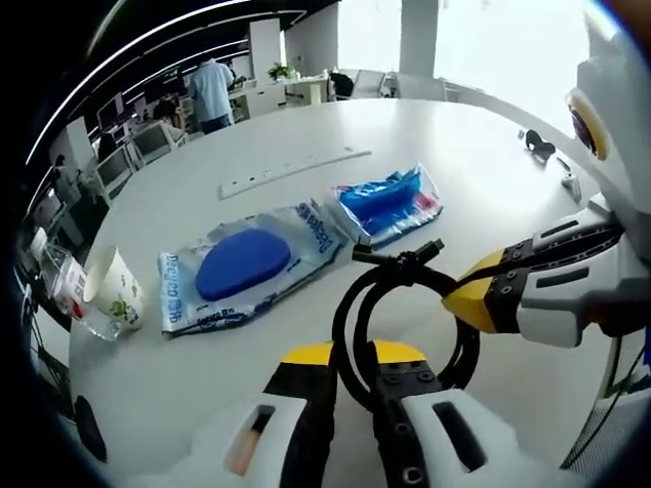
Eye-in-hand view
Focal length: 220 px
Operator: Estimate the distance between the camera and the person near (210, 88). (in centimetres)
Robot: Approx. 158.6 cm
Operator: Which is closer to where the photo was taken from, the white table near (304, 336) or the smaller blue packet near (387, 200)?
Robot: The white table
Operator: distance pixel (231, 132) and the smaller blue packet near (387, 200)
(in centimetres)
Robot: Approx. 65.0 cm
